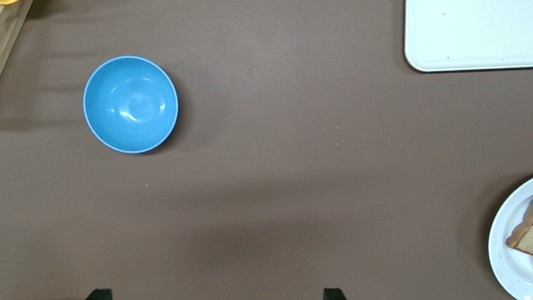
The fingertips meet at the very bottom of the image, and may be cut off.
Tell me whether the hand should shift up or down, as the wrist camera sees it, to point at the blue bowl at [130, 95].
up
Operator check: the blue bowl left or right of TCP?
left
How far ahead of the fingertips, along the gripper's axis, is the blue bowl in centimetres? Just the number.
37.8
